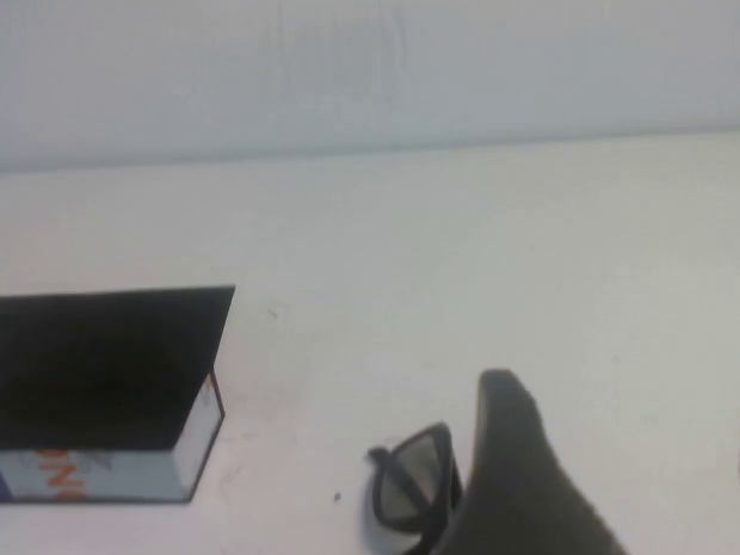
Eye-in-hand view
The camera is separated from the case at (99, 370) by 37.4 cm.
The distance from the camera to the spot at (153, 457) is 33.2 cm.
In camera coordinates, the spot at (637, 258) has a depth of 48.2 cm.
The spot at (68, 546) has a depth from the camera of 32.2 cm.
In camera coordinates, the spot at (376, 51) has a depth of 64.7 cm.
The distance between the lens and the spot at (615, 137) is 67.2 cm.
